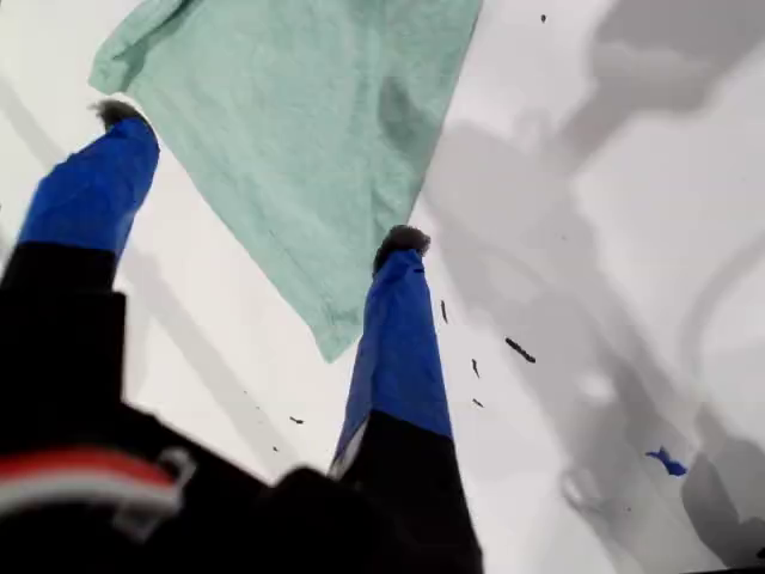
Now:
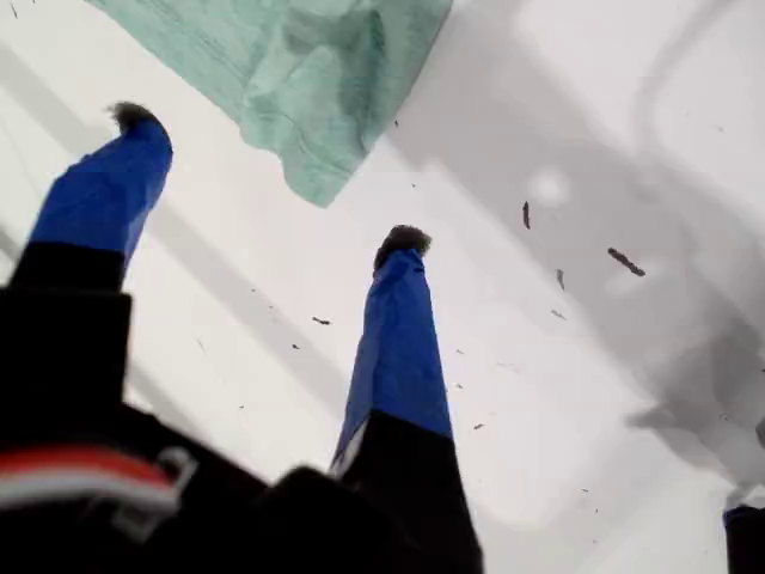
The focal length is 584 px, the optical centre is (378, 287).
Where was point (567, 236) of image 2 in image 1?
[482, 332]
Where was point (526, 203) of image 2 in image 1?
[450, 306]
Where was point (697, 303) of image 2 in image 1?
[586, 389]
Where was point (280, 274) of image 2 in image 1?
[267, 377]
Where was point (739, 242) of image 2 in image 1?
[607, 333]
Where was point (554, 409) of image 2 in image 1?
[488, 504]
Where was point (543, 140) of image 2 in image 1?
[458, 255]
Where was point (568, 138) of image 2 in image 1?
[474, 253]
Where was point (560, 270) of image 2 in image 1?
[479, 363]
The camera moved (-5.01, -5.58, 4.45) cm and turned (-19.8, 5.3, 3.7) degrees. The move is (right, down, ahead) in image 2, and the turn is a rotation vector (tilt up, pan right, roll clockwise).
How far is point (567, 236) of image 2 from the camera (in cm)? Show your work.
Match in image 1: (482, 332)
Lens distortion: small
With the camera's turn undone = (482, 332) rotated by (19.8, -5.3, -3.7) degrees = (425, 122)
Parallax in x = 425 − 567 = -142 px
Pixels from centre = 425 − 378 = 47 px
Depth = (focal length × move right − pixels from centre × move ahead) / parallax = (584 × (-5.01) − 47 × 4.45) / (-142) = (-2925.84 − 209.15) / (-142) = -3134.99 / (-142) = 22.1 cm
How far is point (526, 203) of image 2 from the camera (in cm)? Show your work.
Match in image 1: (450, 306)
Lens distortion: small
With the camera's turn undone = (450, 306) rotated by (19.8, -5.3, -3.7) degrees = (392, 95)
Parallax in x = 392 − 526 = -134 px
Pixels from centre = 392 − 378 = 14 px
Depth = (focal length × move right − pixels from centre × move ahead) / parallax = (584 × (-5.01) − 14 × 4.45) / (-134) = (-2925.84 − 62.3) / (-134) = -2988.14 / (-134) = 22.3 cm
